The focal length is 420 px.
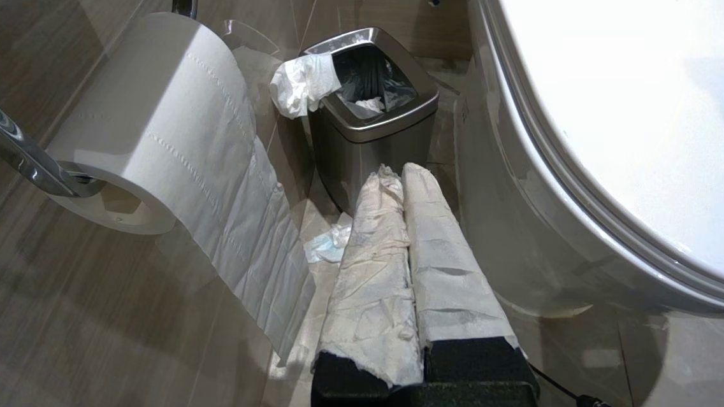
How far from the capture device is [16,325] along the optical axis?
22.0 cm

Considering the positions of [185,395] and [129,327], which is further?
[185,395]

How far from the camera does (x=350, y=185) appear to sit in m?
0.731

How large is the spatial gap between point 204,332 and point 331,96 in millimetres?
387

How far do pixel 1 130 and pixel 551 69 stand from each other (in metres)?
0.454

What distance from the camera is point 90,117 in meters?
0.158

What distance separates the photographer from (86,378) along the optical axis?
0.277 meters

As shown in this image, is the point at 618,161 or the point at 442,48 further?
the point at 442,48

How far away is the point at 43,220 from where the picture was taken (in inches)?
9.06

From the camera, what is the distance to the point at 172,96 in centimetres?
17.7

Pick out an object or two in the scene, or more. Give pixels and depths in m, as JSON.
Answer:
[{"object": "wall-hung roll", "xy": [155, 128], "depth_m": 0.167}]

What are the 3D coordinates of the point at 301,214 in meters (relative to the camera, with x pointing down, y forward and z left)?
(0.024, 0.820, 0.121)

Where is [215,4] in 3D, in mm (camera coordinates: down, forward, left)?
(-190, 390, 140)

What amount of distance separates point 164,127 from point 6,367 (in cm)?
16.7

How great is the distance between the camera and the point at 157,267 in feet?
1.149

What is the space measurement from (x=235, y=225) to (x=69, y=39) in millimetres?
141

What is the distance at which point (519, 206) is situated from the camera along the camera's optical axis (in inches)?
18.70

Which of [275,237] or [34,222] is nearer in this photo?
[34,222]
